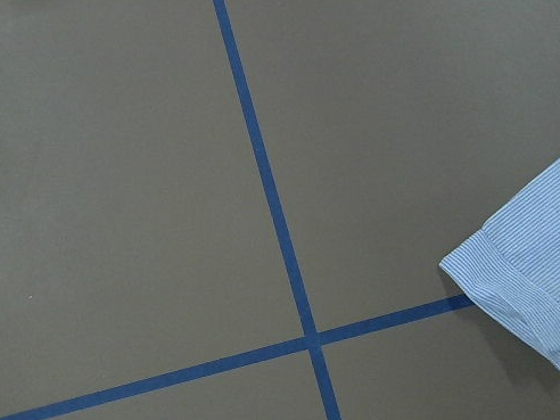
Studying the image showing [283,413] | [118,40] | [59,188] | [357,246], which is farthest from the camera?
[118,40]

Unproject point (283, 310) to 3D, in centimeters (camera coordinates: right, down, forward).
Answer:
(0.3, 7.8, 41.1)

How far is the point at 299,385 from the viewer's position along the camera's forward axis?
0.40 metres

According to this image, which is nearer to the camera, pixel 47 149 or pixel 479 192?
pixel 479 192

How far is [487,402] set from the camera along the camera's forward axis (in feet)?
1.26

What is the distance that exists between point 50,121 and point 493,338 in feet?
1.35

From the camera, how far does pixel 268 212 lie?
0.43 metres

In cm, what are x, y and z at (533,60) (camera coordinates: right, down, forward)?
(20.9, -12.3, 44.9)

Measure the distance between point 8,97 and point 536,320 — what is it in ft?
1.57

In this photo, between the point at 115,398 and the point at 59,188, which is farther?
the point at 59,188

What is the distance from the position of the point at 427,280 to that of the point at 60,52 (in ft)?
1.26

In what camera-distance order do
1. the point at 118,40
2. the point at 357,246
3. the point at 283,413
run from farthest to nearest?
the point at 118,40
the point at 357,246
the point at 283,413

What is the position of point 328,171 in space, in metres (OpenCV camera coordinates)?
(0.040, -0.032, 0.439)

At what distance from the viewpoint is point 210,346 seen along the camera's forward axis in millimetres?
409

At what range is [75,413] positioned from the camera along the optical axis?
1.324 ft

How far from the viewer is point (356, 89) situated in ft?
1.50

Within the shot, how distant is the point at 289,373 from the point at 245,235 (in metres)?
0.11

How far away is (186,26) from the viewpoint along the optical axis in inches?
19.15

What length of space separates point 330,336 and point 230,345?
0.255ft

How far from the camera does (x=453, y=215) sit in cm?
42.1

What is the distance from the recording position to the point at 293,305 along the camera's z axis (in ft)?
1.35

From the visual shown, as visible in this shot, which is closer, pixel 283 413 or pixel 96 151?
pixel 283 413

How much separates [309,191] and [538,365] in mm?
214
